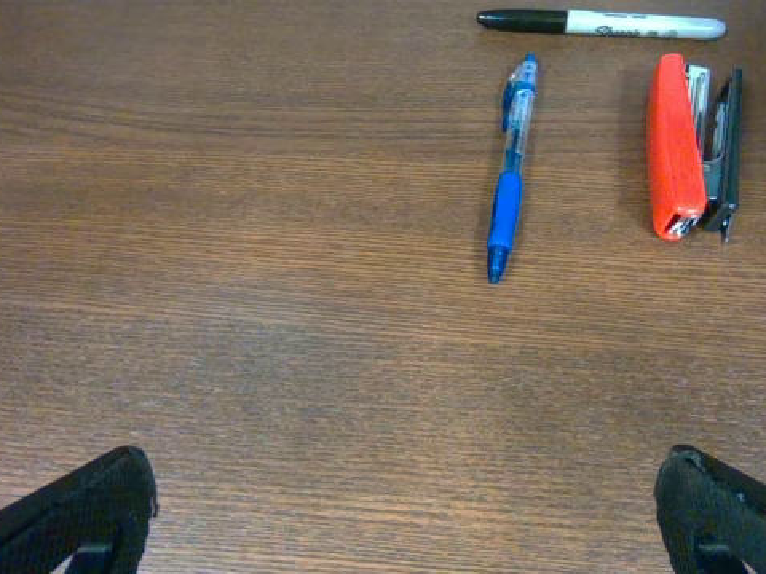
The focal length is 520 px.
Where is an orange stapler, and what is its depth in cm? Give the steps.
Location: (691, 166)
Opposite edges: (649, 146), (738, 149)
Size in pixels = √((738 − 649)² + (149 − 146)²) = 89 px
Physical size ≈ 3.9 cm
Distance = focal length × physical size ÷ size in pixels = 520 × 3.9 ÷ 89 = 22.8 cm
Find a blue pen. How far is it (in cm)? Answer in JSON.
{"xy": [517, 96], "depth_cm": 26.7}
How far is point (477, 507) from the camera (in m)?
0.19
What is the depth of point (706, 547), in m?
0.08
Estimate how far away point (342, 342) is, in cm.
22.0
